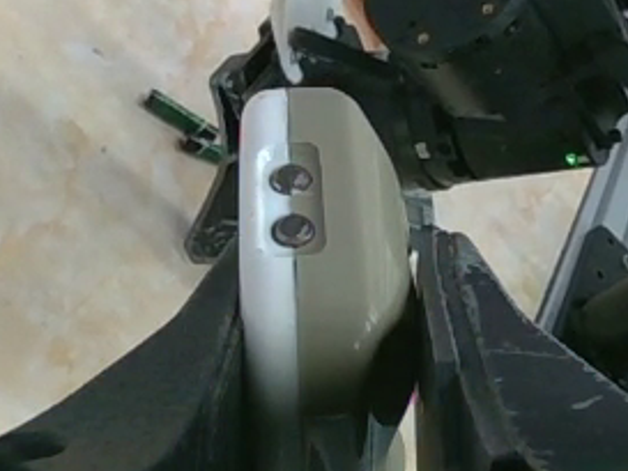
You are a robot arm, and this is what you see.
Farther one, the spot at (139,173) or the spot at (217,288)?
The spot at (139,173)
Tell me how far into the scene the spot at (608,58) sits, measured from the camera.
31.1 centimetres
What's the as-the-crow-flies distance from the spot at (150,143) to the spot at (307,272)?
41.3 centimetres
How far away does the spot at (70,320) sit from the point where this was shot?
44.5 centimetres
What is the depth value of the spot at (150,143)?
51.6 centimetres
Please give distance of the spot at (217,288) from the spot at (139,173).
38.5 centimetres
